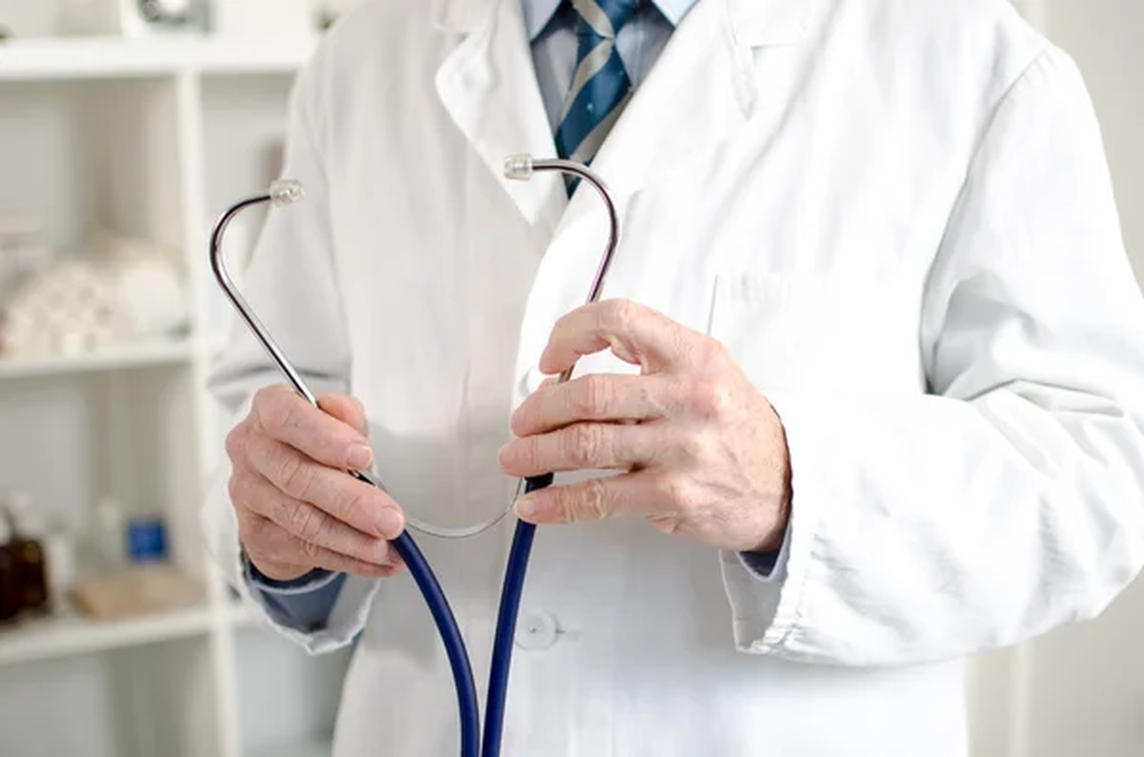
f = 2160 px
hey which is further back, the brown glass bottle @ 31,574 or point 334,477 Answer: the brown glass bottle @ 31,574
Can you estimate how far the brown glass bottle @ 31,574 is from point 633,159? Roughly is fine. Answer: 4 ft
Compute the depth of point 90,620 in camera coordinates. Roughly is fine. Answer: 8 ft
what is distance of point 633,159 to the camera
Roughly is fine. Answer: 5 ft
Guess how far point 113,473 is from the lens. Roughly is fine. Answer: 9 ft
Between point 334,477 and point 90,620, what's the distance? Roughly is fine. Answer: 4 ft
